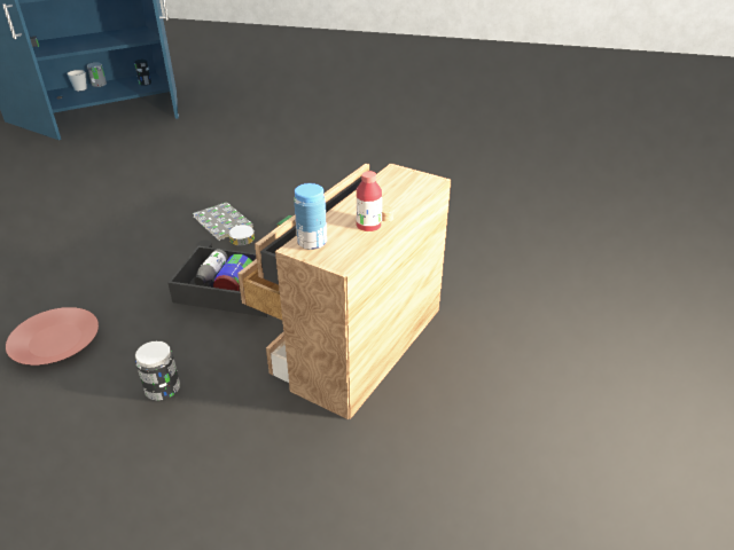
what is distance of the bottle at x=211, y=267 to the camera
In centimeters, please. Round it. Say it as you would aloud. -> One hundred eighty-four centimetres
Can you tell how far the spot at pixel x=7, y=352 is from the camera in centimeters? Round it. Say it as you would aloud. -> One hundred sixty-three centimetres
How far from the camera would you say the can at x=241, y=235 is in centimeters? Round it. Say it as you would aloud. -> Two hundred eight centimetres
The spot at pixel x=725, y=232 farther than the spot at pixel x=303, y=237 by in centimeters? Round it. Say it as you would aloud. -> Eighty-eight centimetres
